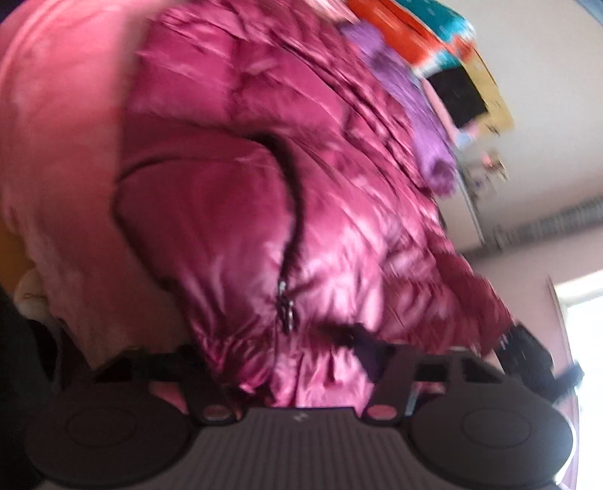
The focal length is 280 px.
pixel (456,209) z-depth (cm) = 144.0
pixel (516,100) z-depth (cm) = 115.8
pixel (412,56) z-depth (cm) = 96.4
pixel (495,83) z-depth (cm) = 117.0
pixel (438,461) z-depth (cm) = 4.2
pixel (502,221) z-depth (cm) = 162.3
